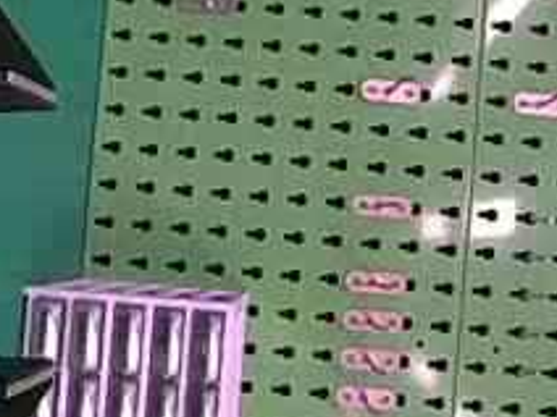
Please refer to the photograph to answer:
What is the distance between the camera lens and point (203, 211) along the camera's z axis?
747mm

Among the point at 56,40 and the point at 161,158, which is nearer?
the point at 56,40

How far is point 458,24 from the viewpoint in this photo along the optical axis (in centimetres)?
77.3

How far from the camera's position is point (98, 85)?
0.757 meters

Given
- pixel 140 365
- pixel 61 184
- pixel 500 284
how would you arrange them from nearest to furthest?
pixel 140 365
pixel 61 184
pixel 500 284

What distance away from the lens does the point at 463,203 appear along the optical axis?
0.732 meters

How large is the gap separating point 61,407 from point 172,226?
264 mm

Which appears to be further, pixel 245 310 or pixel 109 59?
pixel 109 59

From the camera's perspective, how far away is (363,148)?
0.743m

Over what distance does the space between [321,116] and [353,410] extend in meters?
0.386

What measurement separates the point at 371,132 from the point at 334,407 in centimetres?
37.0

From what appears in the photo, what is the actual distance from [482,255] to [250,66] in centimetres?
39.9

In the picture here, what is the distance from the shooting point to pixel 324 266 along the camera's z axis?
28.96 inches

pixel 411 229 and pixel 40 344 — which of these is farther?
pixel 411 229

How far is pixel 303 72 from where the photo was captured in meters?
0.752

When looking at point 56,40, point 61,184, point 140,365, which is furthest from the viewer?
point 61,184

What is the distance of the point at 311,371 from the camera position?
0.729 metres

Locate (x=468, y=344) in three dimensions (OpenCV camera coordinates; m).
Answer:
(0.248, 0.178, 0.722)

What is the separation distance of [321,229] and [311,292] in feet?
0.273

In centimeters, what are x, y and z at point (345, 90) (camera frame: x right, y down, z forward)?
(9.2, -16.0, 77.5)

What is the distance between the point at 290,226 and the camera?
0.741 meters

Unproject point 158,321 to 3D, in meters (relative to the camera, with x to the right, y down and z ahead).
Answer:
(-0.124, 0.118, 0.591)

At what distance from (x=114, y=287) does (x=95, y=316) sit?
7.8 centimetres
